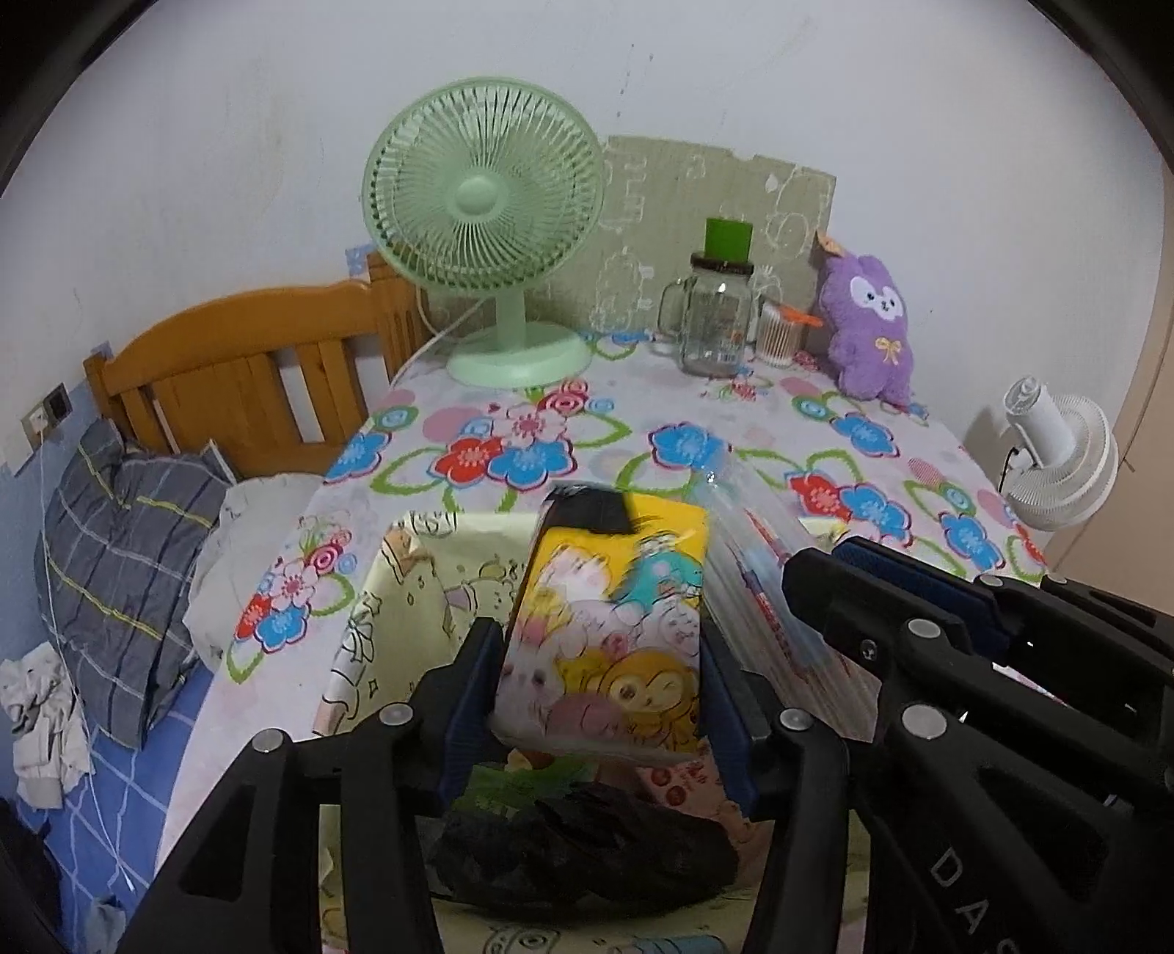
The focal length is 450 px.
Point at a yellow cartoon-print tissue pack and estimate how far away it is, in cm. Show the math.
Location: (601, 674)
Opposite edges: (514, 613), (699, 635)
Size in the image = √((699 − 514)² + (635 − 613)²) = 186 px
Actual size ≈ 4.5 cm
Distance = focal length × actual size / size in the image = 450 × 4.5 / 186 = 10.9 cm
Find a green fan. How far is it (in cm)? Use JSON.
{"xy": [483, 187], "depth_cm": 28.5}
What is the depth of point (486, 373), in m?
0.467
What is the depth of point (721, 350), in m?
0.471
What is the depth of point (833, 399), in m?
0.483
